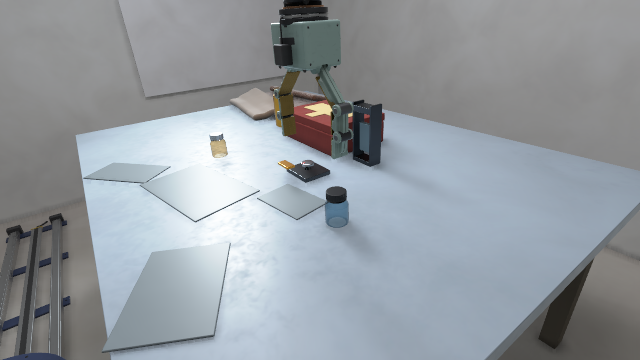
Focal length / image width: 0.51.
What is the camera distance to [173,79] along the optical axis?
264.7cm

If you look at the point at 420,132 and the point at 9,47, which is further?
the point at 9,47

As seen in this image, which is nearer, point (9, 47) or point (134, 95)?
point (9, 47)

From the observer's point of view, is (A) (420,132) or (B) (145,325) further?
(A) (420,132)

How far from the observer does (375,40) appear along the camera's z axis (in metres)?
2.671

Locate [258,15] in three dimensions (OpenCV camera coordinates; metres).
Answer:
(-0.531, -1.421, 2.869)

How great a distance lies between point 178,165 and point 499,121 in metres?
1.853

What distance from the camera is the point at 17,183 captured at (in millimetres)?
2313

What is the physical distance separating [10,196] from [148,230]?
7.380ft

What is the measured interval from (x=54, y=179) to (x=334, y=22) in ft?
8.905

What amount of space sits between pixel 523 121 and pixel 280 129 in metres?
1.424

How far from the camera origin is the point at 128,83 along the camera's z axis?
249.9cm

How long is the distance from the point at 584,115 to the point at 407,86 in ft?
3.799

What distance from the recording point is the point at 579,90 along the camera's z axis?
5.500 feet

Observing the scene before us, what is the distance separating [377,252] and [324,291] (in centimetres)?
16.1

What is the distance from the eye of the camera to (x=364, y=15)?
8.817 ft

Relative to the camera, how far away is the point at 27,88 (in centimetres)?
218.0

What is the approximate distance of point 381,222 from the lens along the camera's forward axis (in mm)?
835

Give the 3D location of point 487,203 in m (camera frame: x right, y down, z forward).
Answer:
(0.449, 0.063, 0.890)

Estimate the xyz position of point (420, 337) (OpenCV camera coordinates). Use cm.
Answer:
(16.2, 25.4, 53.5)

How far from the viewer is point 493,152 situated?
1.199 m

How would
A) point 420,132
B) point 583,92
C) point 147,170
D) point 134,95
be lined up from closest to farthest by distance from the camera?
point 147,170
point 420,132
point 583,92
point 134,95

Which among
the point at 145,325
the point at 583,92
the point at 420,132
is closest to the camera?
the point at 145,325
